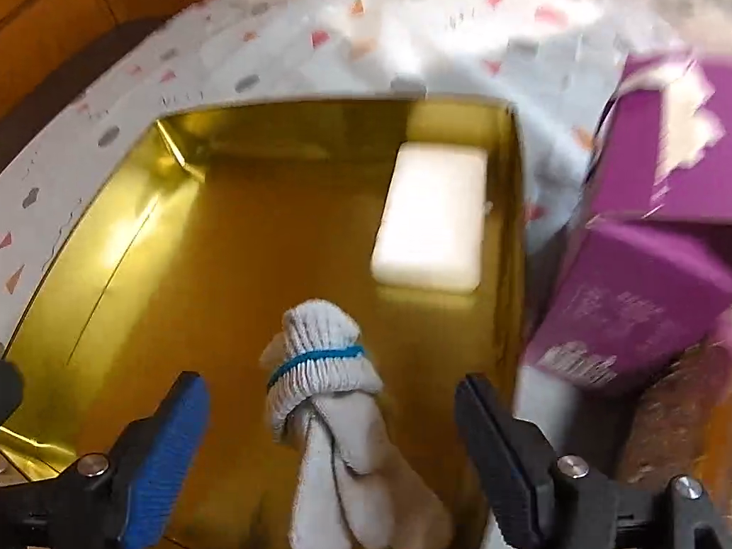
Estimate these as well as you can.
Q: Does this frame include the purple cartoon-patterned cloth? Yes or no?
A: no
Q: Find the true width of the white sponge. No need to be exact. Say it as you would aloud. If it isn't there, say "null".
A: six centimetres
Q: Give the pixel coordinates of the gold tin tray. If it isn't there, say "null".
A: column 214, row 275
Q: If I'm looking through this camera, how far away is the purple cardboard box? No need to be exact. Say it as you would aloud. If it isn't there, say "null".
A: ten centimetres
